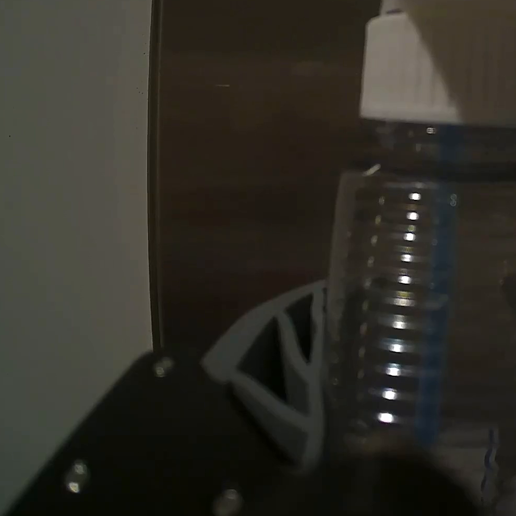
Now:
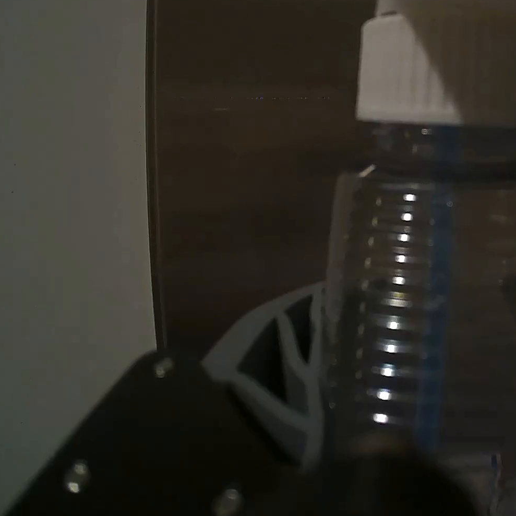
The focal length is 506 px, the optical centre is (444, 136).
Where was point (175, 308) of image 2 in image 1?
[175, 292]
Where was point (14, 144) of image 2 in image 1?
[11, 120]
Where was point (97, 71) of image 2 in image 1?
[98, 47]
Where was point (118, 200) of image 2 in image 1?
[117, 180]
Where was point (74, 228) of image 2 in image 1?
[72, 208]
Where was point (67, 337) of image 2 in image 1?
[62, 320]
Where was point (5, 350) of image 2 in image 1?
out of view
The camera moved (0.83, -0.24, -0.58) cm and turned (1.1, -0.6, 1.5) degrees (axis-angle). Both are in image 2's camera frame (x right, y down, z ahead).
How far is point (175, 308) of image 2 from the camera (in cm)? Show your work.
Match in image 1: (175, 292)
Lens distortion: too large to triangulate
Depth ≈ 22.6 cm
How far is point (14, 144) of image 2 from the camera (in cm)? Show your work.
Match in image 1: (11, 120)
Lens distortion: too large to triangulate
Depth ≈ 25.3 cm
